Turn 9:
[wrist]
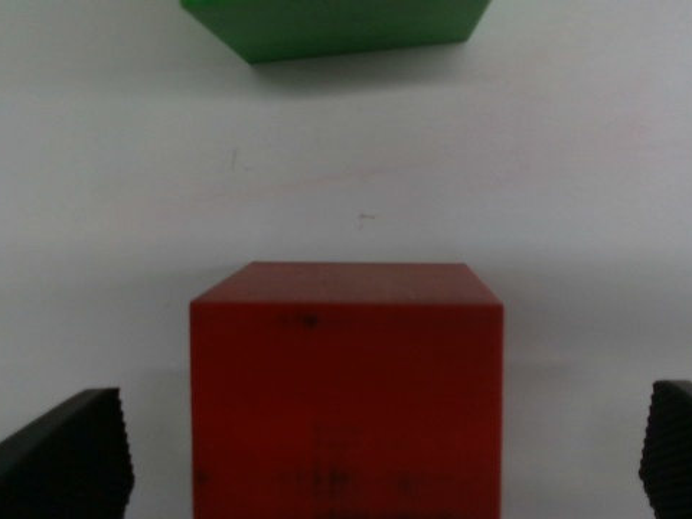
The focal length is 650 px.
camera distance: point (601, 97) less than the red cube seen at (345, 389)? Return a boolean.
False
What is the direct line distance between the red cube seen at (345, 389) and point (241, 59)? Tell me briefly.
Straight line: 8.3 cm.
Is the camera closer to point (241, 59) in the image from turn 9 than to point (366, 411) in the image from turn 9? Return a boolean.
False
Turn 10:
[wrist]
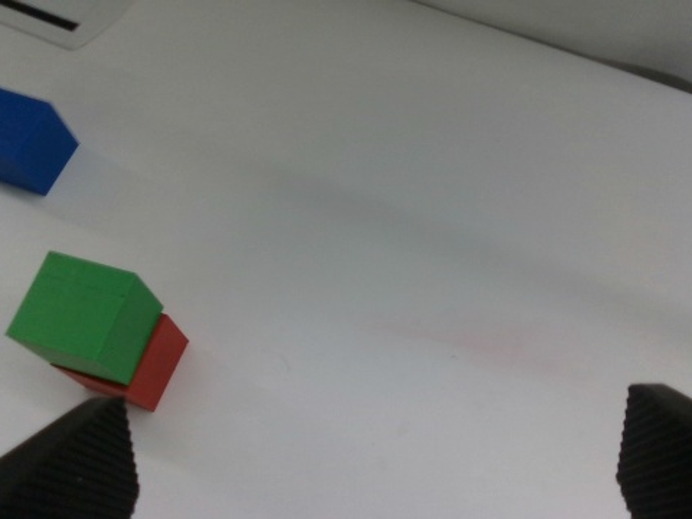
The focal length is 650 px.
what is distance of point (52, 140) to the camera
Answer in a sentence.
I'd say 45.9 cm.
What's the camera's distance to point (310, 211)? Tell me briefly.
Approximately 46.1 cm.
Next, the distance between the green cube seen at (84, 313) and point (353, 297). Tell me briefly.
Roughly 17.1 cm in a straight line.
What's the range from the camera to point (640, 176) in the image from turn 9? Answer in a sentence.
That's 14.3 cm.
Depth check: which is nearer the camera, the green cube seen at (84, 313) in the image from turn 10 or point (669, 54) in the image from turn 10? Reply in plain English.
Closer: the green cube seen at (84, 313) in the image from turn 10
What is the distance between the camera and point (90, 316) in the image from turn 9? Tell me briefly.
14.8 cm.
